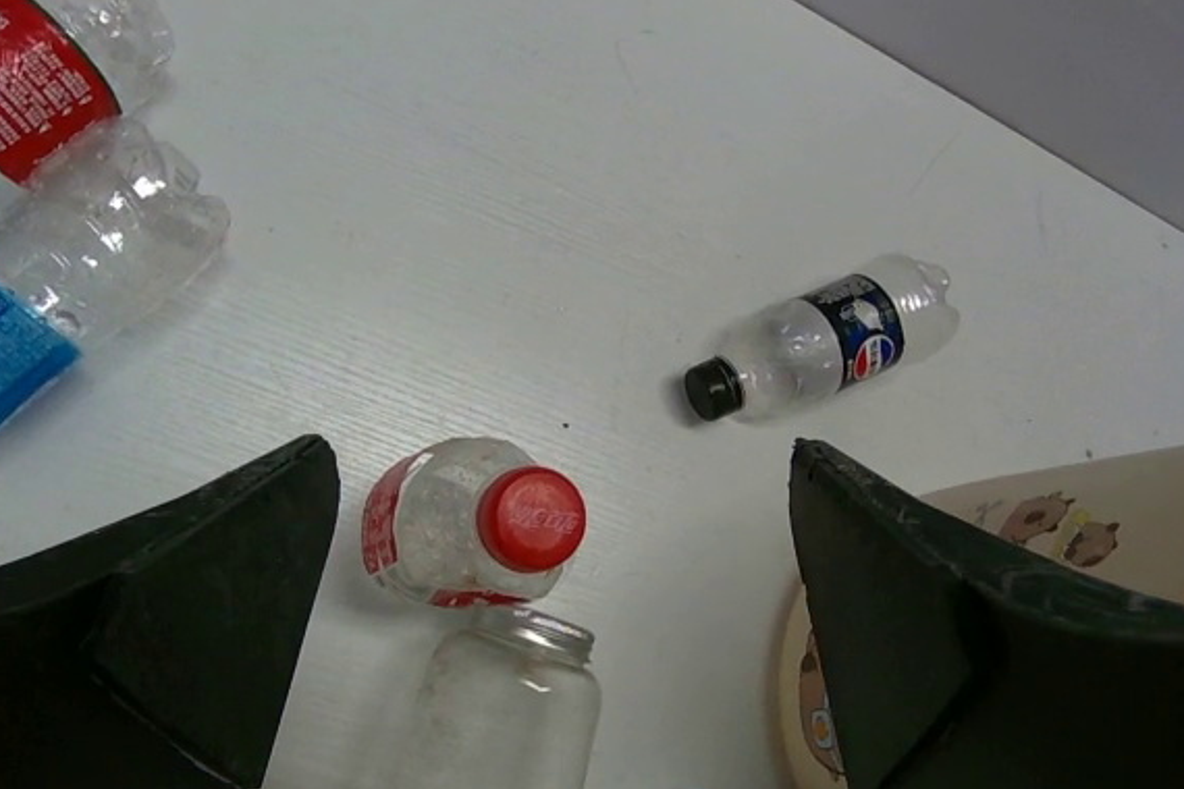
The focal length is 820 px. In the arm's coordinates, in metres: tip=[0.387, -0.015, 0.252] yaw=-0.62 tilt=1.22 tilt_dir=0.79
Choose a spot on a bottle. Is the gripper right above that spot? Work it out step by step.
Bottle: pixel (804, 347)
Going straight down, the gripper lands at: (410, 527)
Error right in the picture ~ 0.201 m
Error up in the picture ~ 0.103 m
Picture right, in the arm's axes = (cos(yaw), sin(yaw)) = (cos(-0.62), sin(-0.62)) = (0.814, -0.581)
Picture up, in the arm's axes = (-sin(yaw), cos(yaw)) = (0.581, 0.814)
Move = error right * picture right + error up * picture up = 0.201 * (0.814, -0.581) + 0.103 * (0.581, 0.814) = (0.223, -0.033) m
New position = tip + move = (0.387, -0.015) + (0.223, -0.033) = (0.610, -0.048) m
Length of the move = sqrt(0.223**2 + (-0.033)**2) = 0.225 m
Lined up (within 0.02 m)? 0.225 >= 0.02, so no
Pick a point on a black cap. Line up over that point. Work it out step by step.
Black cap: pixel (713, 387)
Going straight down, the gripper lands at: (410, 527)
Error right in the picture ~ 0.160 m
Error up in the picture ~ 0.084 m
Picture right, in the arm's axes = (cos(yaw), sin(yaw)) = (cos(-0.62), sin(-0.62)) = (0.814, -0.581)
Picture up, in the arm's axes = (-sin(yaw), cos(yaw)) = (0.581, 0.814)
Move = error right * picture right + error up * picture up = 0.160 * (0.814, -0.581) + 0.084 * (0.581, 0.814) = (0.179, -0.025) m
New position = tip + move = (0.387, -0.015) + (0.179, -0.025) = (0.566, -0.040) m
Length of the move = sqrt(0.179**2 + (-0.025)**2) = 0.181 m
Already lined up (within 0.02 m)? 0.181 >= 0.02, so no
